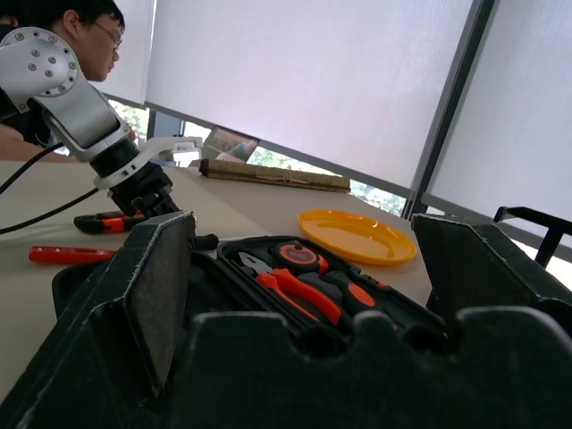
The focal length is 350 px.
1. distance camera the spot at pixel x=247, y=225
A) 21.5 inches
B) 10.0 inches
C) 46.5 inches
A
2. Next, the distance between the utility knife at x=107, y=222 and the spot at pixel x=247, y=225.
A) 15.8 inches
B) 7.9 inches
B
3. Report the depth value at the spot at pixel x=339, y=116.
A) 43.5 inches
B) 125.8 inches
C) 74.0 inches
A
